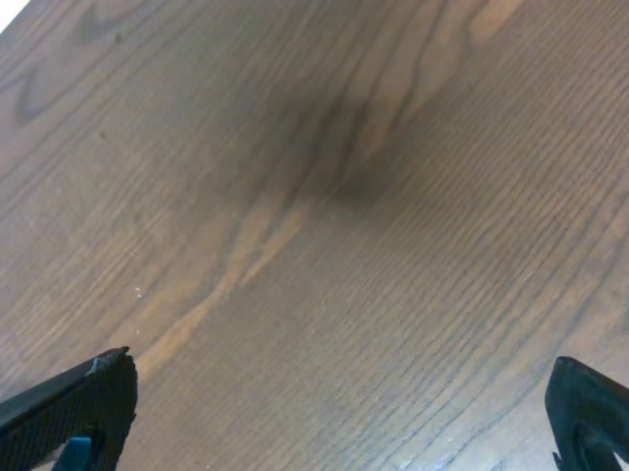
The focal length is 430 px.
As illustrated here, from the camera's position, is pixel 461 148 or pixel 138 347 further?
pixel 138 347

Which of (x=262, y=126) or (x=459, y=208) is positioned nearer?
(x=459, y=208)

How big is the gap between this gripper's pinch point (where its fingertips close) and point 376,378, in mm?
173

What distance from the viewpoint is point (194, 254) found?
0.308 meters

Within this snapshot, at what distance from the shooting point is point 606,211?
0.764 ft

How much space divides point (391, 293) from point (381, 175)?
0.251ft

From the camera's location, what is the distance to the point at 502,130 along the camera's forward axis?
25.8 cm

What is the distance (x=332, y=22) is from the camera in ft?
1.006

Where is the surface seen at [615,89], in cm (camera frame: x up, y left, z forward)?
(8.7, -18.0, 24.2)

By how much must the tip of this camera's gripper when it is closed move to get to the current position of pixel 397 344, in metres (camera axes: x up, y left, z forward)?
(-0.032, -0.046, 0.161)

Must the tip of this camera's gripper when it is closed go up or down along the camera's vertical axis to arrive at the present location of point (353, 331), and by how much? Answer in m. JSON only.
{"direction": "down", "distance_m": 0.026}

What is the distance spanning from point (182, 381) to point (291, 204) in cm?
14.1

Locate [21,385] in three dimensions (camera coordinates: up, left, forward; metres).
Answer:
(-0.114, 0.222, 0.333)

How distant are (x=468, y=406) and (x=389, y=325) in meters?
0.063

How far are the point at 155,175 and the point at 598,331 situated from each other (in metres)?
0.312

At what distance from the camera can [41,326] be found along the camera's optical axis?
0.337 meters

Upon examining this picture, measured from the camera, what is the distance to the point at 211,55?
0.333m

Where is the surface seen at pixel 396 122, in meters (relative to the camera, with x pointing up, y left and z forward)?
(0.075, -0.055, 0.279)

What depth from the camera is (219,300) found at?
11.66 inches

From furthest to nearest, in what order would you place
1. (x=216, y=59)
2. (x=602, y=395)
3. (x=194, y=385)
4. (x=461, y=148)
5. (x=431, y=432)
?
1. (x=216, y=59)
2. (x=194, y=385)
3. (x=461, y=148)
4. (x=431, y=432)
5. (x=602, y=395)

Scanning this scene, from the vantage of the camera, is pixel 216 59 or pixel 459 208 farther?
pixel 216 59

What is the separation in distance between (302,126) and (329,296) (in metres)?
0.120

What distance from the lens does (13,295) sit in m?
0.350

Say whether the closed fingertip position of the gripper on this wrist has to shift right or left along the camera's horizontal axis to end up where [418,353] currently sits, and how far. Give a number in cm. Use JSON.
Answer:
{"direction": "right", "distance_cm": 5.8}

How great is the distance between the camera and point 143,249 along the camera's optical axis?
321 mm

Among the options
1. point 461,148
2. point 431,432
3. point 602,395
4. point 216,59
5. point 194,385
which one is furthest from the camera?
point 216,59
